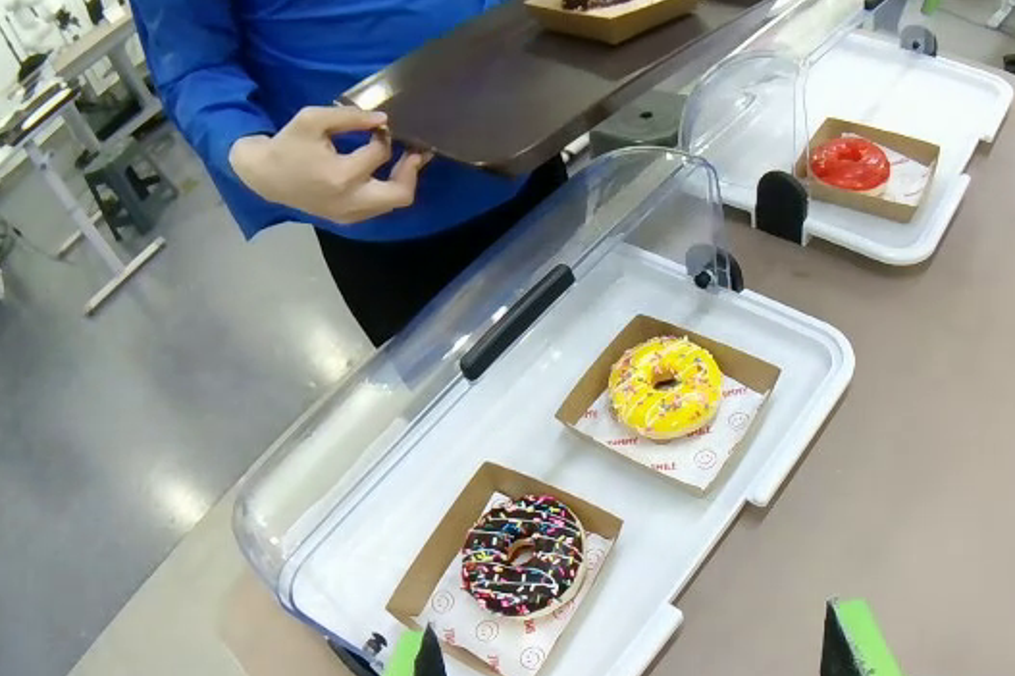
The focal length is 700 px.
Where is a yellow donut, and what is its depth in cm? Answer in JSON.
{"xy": [667, 380], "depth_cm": 57.4}
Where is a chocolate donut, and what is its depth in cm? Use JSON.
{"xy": [538, 524], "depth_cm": 50.1}
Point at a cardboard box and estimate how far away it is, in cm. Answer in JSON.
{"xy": [919, 149], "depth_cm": 70.3}
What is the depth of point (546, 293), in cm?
41.3
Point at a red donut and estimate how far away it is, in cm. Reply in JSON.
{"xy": [846, 162], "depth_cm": 68.6}
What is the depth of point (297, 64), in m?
0.575
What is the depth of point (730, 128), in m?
0.701
